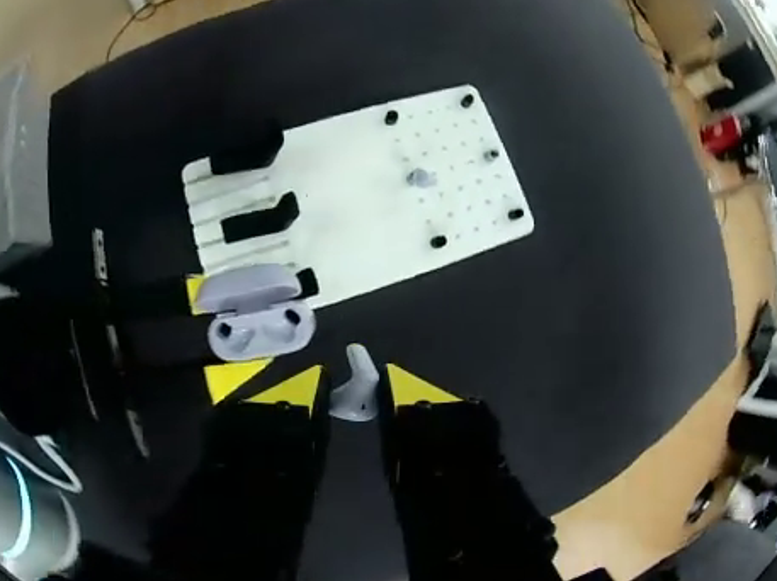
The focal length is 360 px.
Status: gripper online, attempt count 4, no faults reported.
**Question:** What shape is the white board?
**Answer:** It is a rectangle with rounded corners.

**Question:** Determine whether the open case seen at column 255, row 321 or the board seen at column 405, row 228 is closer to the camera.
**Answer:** the open case

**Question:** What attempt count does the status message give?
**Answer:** 4 attempts

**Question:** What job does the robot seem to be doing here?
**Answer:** Putting earbuds into their case

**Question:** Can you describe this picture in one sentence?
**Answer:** A gripper with yellow-tipped fingers holds a small grey earbud above a dark surface, near an open earbud case and a white board with pegs and slots.

